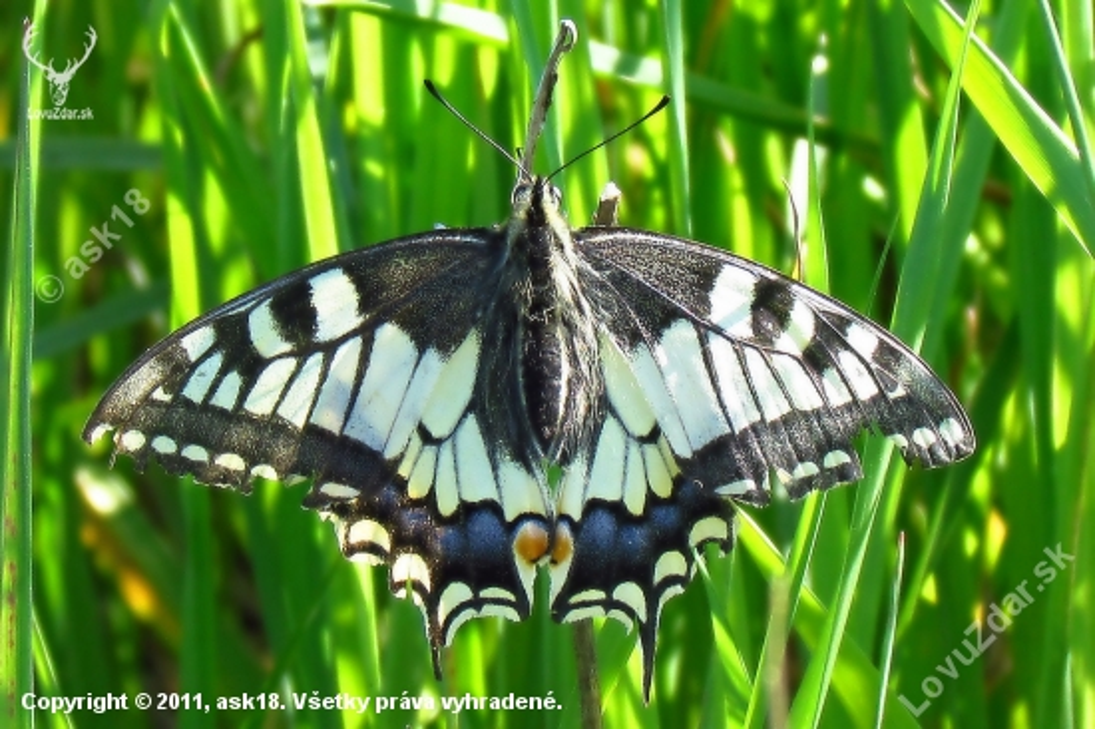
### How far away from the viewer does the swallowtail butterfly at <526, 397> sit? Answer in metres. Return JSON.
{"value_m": 0.156}

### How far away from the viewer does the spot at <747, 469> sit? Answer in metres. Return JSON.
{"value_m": 0.144}

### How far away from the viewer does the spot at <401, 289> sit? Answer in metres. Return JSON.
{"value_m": 0.154}

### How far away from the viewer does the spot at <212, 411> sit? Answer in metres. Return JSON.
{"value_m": 0.144}

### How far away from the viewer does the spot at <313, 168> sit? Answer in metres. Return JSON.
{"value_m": 0.150}

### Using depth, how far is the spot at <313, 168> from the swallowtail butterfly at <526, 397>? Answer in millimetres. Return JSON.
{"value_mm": 27}

